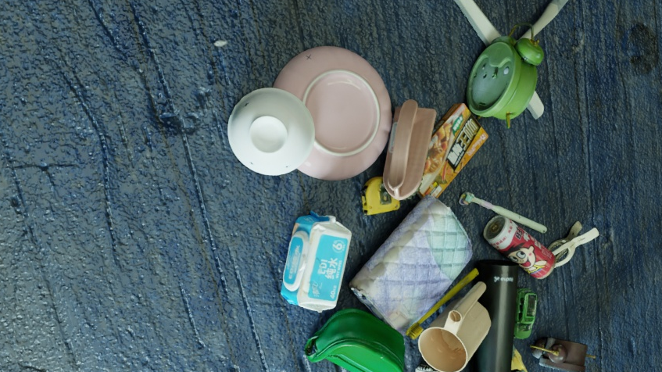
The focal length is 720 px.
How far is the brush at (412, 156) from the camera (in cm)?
105.9
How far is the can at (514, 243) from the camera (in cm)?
122.0
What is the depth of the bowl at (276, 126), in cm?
95.7
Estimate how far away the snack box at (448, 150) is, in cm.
113.6
